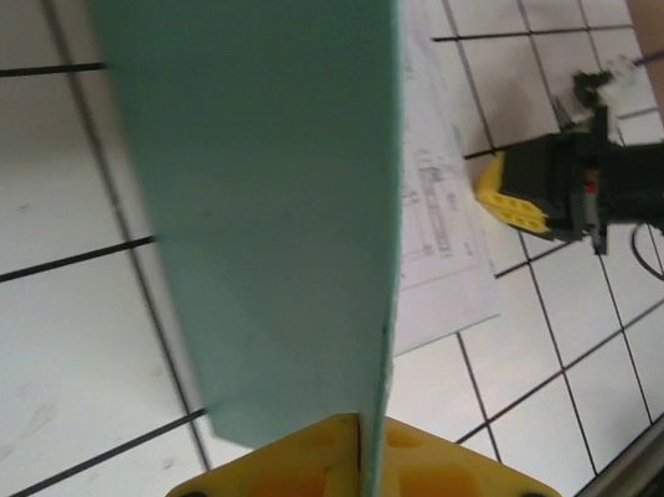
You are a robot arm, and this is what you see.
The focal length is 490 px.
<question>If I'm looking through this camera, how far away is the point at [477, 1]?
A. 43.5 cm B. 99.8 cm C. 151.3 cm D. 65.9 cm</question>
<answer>A</answer>
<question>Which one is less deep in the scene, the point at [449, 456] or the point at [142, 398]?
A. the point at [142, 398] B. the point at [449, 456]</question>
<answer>B</answer>
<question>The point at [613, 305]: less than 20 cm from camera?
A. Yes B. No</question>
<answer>B</answer>
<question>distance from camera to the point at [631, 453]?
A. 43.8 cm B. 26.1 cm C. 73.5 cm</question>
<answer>A</answer>
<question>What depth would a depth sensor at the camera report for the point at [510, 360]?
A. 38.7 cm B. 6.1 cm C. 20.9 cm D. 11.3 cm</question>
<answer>A</answer>
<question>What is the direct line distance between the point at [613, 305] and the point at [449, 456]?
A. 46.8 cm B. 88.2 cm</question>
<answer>A</answer>
